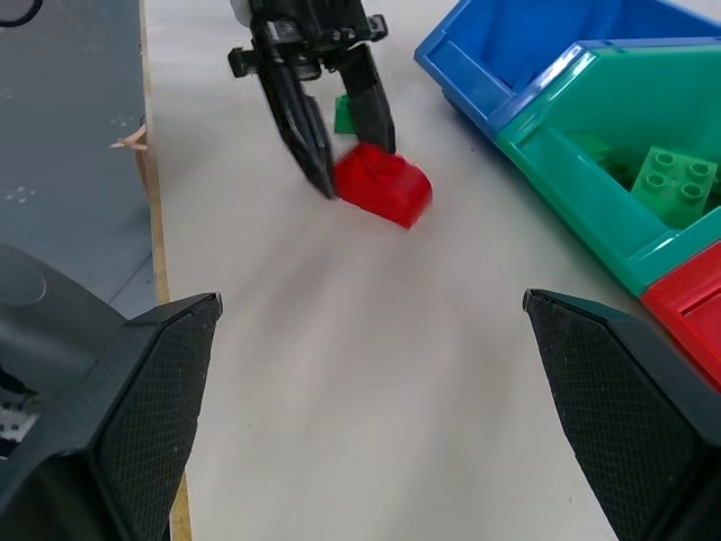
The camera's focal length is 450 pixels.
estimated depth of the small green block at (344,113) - 28 centimeters
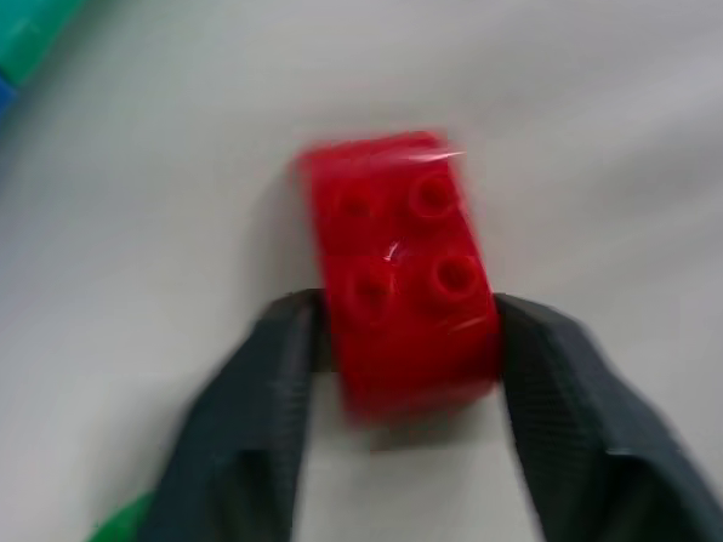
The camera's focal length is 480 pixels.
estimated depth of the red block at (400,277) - 9 centimeters
